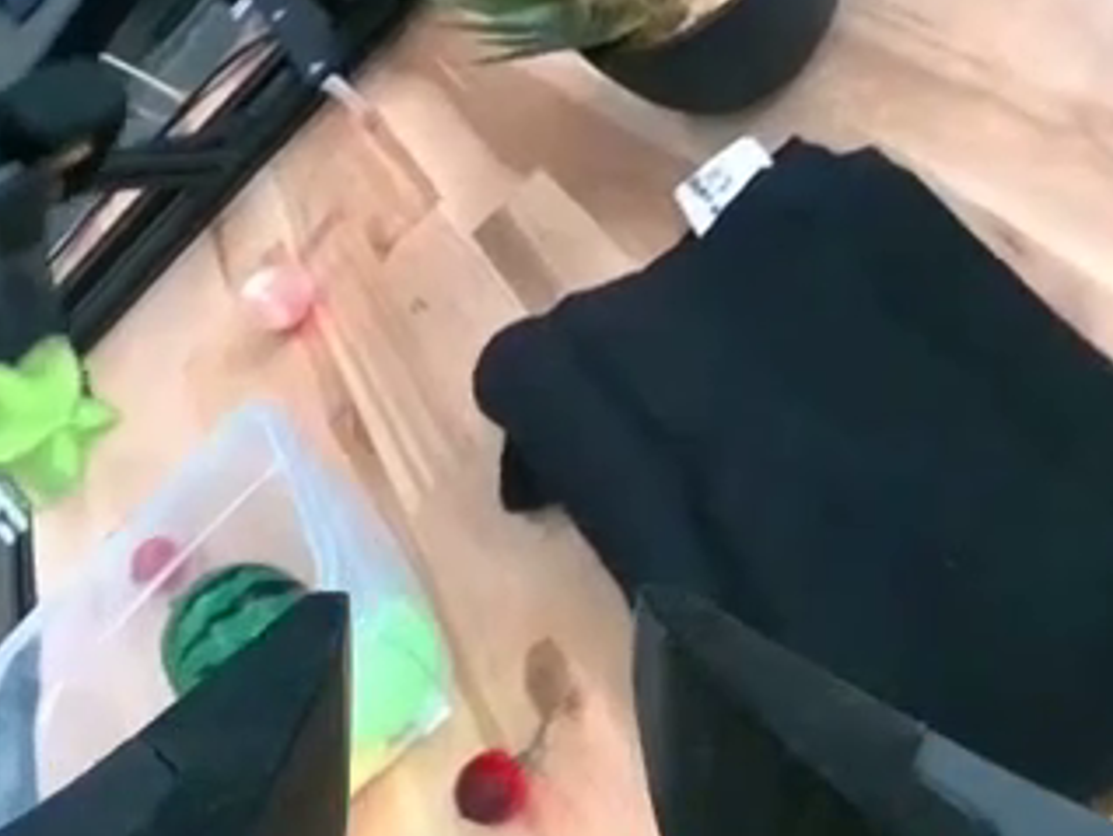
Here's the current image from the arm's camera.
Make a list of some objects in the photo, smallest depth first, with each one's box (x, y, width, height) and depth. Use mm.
- red cherry: [455, 749, 73, 77]; 346 mm
- light green ball: [350, 598, 98, 151]; 373 mm
- red cherry: [130, 535, 56, 53]; 434 mm
- pink toy: [242, 262, 73, 70]; 572 mm

